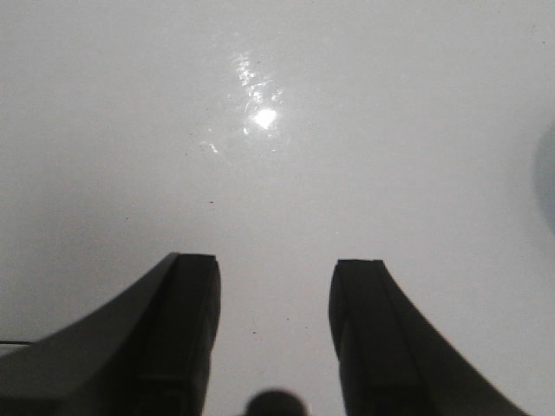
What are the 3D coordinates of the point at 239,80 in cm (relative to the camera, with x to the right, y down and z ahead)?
(-3.7, -10.5, 41.1)

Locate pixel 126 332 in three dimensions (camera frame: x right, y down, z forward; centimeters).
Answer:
(-2.8, 2.6, 7.8)

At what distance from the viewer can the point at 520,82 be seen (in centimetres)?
40.2

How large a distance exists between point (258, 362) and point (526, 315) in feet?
0.687

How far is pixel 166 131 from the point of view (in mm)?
394

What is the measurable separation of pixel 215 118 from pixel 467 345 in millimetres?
283

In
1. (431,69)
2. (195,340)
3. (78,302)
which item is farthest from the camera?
(431,69)

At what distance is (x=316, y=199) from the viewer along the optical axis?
36.7 centimetres

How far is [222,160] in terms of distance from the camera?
0.382m

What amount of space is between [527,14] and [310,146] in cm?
26.4

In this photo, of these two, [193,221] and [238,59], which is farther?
[238,59]

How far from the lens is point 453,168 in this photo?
374 mm

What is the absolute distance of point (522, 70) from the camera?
40.7 cm

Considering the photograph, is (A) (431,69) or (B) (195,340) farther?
(A) (431,69)

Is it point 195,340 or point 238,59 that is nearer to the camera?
point 195,340

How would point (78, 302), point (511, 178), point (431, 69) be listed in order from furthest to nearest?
1. point (431, 69)
2. point (511, 178)
3. point (78, 302)

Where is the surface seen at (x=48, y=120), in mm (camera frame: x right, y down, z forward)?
(-215, -64, 402)

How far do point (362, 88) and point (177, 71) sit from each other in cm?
18.0

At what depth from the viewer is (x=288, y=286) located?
13.47 inches

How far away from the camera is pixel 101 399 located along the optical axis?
0.216ft

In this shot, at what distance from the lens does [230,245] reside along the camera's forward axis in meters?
0.355

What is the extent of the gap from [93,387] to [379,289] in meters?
0.064

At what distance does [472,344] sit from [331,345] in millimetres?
106
